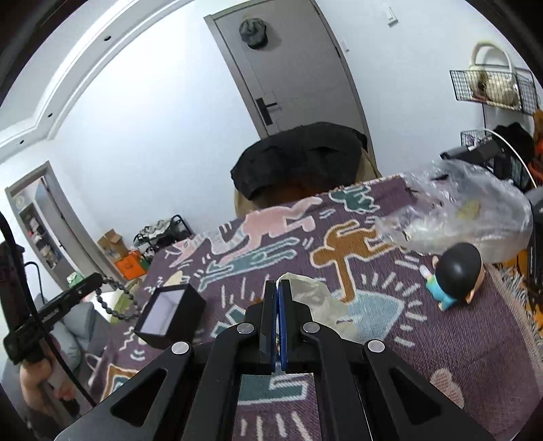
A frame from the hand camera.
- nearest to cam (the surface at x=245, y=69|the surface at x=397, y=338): the surface at x=397, y=338
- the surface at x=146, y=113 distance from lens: 138 cm
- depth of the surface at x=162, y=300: 38 cm
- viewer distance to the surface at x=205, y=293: 41 cm
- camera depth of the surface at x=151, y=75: 118 cm
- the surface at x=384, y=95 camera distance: 96 cm
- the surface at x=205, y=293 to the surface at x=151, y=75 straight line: 193 cm
